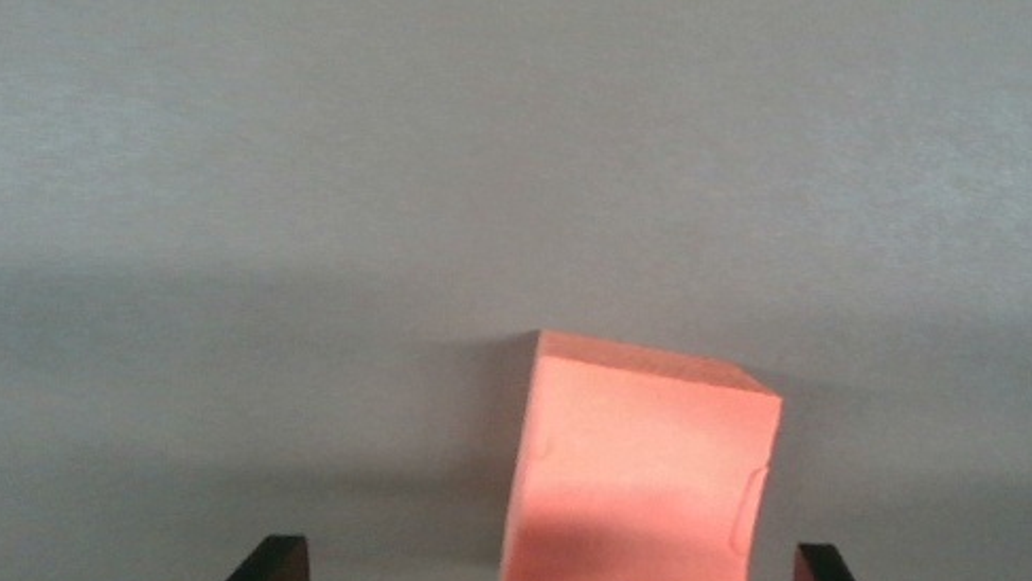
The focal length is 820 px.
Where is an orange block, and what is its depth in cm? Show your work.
Location: (647, 444)
Edge pixels: (518, 468), (758, 510)
Span in pixels = √((758 − 518)² + (510 − 468)²) = 244 px
Actual span ≈ 5.7 cm
Distance = focal length × actual span ÷ span in pixels = 820 × 5.7 ÷ 244 = 19.2 cm
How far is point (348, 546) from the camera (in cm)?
24.7
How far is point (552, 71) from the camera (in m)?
0.24
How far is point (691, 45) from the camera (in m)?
0.25
